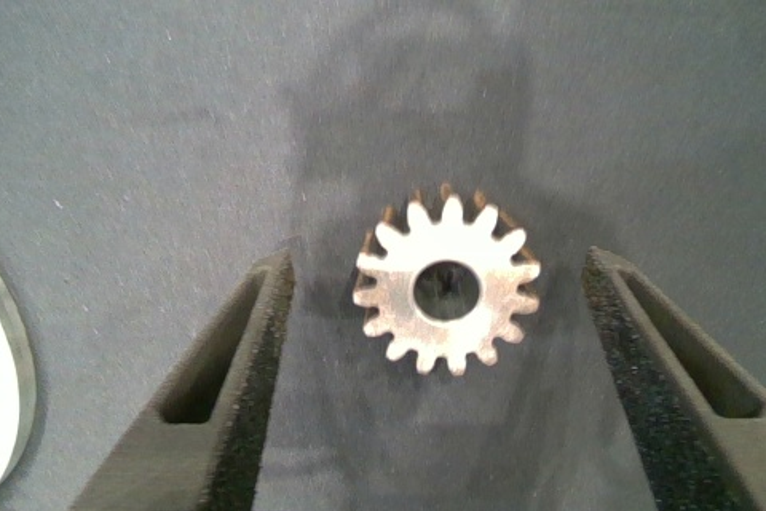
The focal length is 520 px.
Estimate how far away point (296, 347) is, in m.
0.150
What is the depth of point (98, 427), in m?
0.162
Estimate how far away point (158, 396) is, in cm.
8.1
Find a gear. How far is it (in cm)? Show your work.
Location: (452, 245)
Edges: (386, 352), (505, 214)
Size in the image = √((505 - 386)² + (352 - 214)²) = 182 px
Actual size ≈ 4.3 cm
Distance = focal length · actual size / size in the image = 520 · 4.3 / 182 = 12.3 cm
